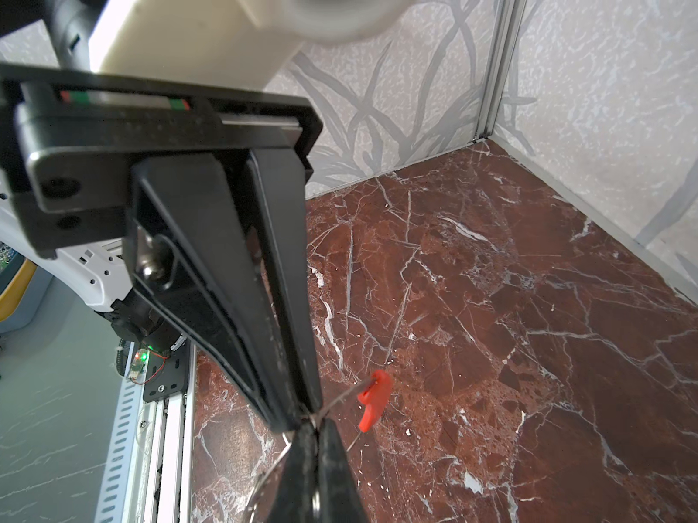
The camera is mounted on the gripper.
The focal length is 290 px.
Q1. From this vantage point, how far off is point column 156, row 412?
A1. 41.7 cm

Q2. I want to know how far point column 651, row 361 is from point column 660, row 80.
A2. 34.9 cm

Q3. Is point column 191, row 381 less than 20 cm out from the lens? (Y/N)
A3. N

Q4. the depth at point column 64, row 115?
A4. 6.0 cm

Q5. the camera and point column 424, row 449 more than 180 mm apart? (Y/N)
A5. Y

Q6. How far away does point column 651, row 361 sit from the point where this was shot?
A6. 41.1 cm

